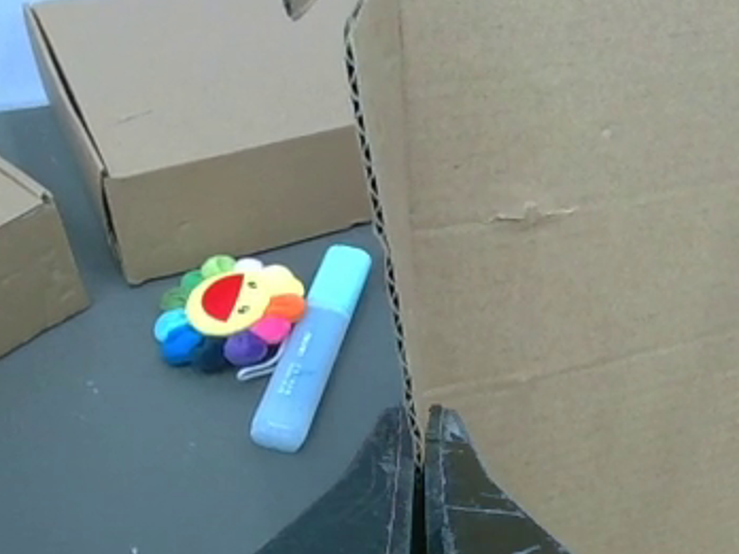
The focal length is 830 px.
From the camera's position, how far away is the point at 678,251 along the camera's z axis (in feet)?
0.600

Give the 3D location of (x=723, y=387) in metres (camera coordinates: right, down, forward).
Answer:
(0.091, 0.028, 0.206)

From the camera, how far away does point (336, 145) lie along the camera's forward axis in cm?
42.4

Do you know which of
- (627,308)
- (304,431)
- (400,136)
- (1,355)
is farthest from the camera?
(1,355)

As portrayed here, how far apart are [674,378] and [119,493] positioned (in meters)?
0.228

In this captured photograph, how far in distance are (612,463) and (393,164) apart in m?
0.099

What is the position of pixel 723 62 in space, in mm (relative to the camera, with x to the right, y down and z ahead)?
(73, -44, 170)

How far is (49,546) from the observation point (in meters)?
0.314

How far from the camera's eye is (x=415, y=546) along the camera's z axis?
0.089 metres

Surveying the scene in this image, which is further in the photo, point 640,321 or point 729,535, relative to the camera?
point 729,535

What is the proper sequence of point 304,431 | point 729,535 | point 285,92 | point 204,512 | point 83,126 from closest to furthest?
1. point 729,535
2. point 204,512
3. point 304,431
4. point 83,126
5. point 285,92

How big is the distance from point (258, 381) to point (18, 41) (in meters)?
0.308

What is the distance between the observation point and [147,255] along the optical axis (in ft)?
1.347

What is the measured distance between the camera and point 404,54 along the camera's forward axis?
0.480ft

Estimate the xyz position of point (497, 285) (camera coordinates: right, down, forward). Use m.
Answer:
(0.026, 0.002, 0.166)

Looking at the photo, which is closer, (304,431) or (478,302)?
(478,302)

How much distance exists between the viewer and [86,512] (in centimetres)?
32.5

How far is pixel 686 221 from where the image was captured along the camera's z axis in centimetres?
18.1

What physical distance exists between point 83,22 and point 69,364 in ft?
0.706

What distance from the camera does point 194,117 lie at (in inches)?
16.62

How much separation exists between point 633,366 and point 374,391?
19.7 cm

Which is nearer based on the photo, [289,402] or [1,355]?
[289,402]

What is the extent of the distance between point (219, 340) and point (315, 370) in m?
0.047
